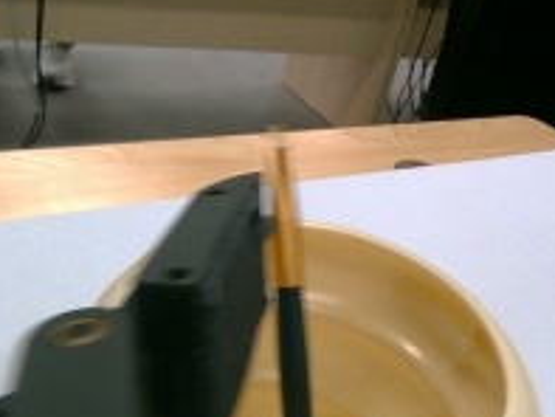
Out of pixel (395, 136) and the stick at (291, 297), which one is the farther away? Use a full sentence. When pixel (395, 136) and the stick at (291, 297) are compared by camera distance, the farther is pixel (395, 136).
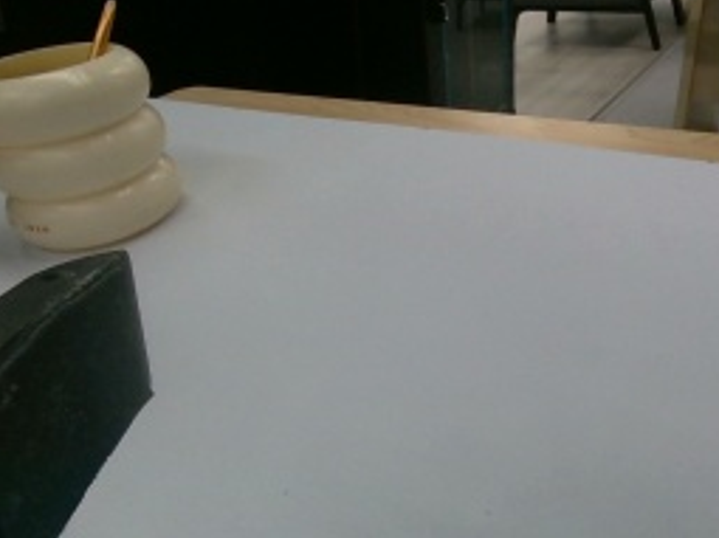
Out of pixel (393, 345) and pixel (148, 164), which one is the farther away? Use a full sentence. When pixel (393, 345) and pixel (148, 164) are compared by camera distance, the farther is pixel (148, 164).
